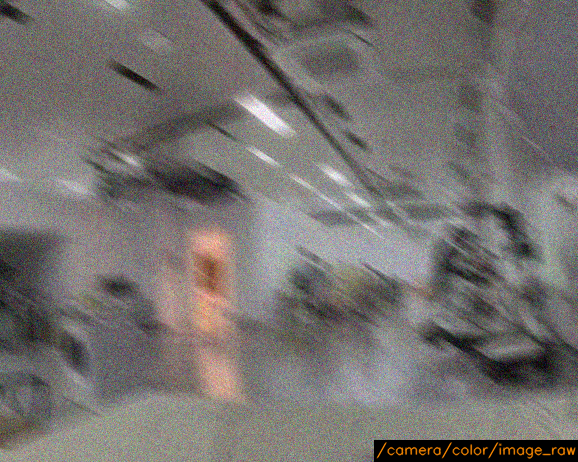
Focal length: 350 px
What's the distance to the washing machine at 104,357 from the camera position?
~256 centimeters.

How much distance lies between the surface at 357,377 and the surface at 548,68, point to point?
~314 centimeters.

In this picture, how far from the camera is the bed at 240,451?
~84 centimeters.

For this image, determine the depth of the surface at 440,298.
~423 centimeters.

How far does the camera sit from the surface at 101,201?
~761 centimeters.

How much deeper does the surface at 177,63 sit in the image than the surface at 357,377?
~301 centimeters.

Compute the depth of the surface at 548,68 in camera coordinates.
~91 centimeters.

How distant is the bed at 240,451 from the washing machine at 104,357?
~225 centimeters.

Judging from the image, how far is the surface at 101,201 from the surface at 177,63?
~343 centimeters.

